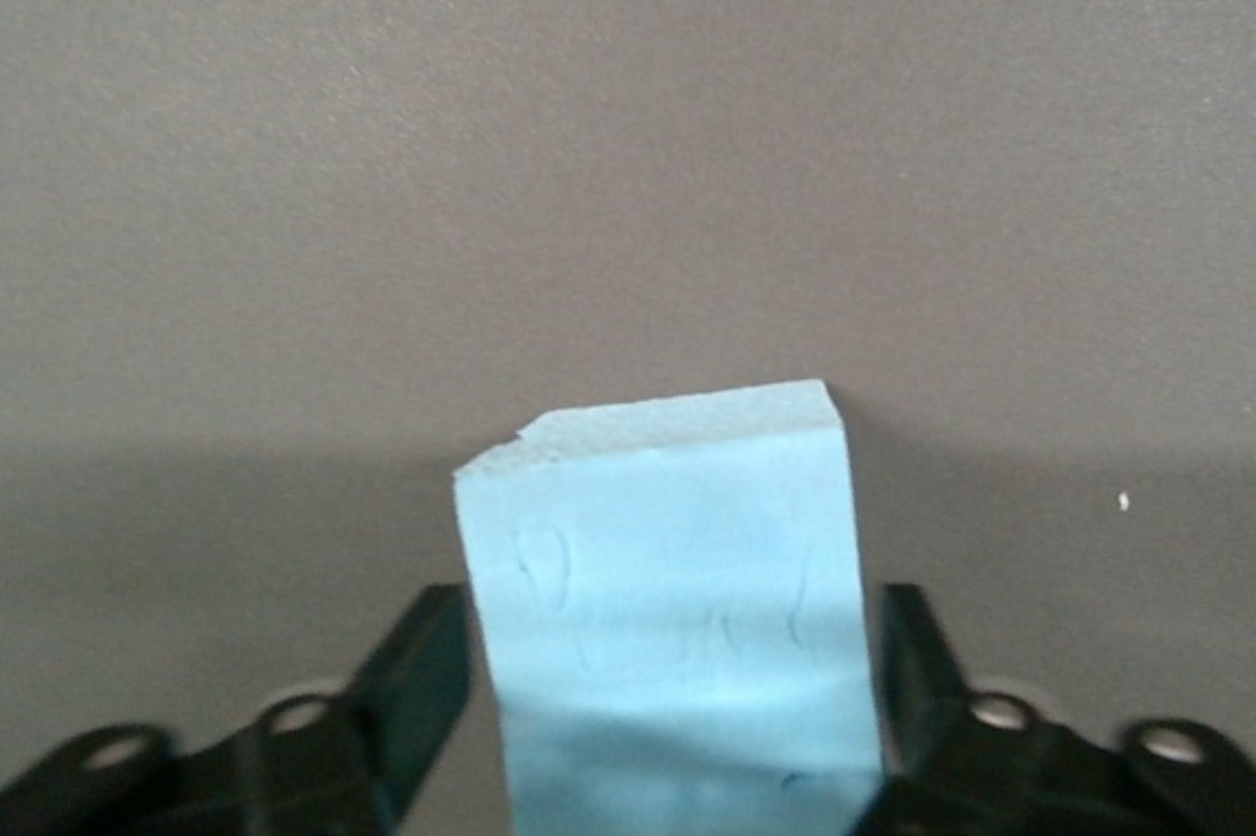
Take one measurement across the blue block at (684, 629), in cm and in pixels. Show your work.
Actual size ≈ 5.9 cm
Endpoints: (488, 654), (861, 608)
Apparent size = √((861 − 488)² + (654 − 608)²) = 376 px
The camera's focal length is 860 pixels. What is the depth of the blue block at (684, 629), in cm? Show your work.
Depth = focal length × actual size / apparent size = 860 × 5.9 / 376 = 13.5 cm
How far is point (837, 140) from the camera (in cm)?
17.4
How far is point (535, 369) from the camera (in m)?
0.178
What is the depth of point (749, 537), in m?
0.131
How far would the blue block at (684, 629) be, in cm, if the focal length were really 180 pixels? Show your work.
Depth = focal length × actual size / apparent size = 180 × 5.9 / 376 = 2.8 cm
